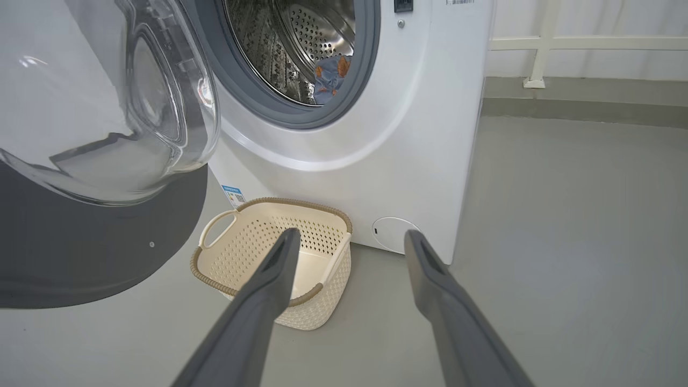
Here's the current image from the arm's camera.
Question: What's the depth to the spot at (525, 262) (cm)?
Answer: 50.3

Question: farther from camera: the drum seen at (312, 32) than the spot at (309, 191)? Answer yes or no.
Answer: yes

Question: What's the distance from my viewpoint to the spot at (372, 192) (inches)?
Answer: 18.2

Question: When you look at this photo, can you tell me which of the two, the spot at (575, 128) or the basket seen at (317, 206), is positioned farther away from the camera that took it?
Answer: spot at (575, 128)

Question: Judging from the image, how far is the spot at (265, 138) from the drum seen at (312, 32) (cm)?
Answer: 33.1

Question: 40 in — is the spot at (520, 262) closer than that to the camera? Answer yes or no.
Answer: yes

